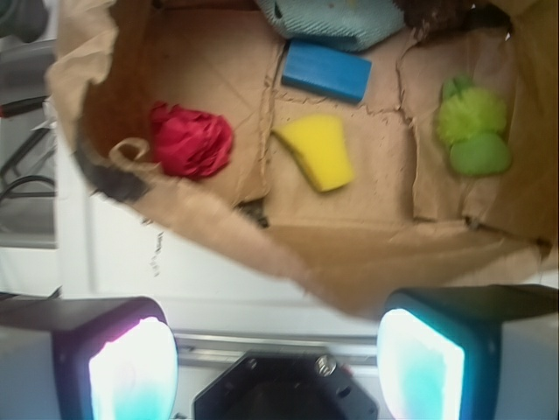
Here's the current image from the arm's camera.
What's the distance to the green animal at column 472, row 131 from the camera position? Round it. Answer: around 0.20 metres
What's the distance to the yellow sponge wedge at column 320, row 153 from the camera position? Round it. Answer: around 0.20 metres
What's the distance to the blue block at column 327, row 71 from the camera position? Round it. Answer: around 0.21 metres
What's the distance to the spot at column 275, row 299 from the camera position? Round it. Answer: around 0.23 metres
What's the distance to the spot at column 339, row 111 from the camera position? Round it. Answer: around 0.23 metres
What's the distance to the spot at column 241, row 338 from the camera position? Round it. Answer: around 0.23 metres
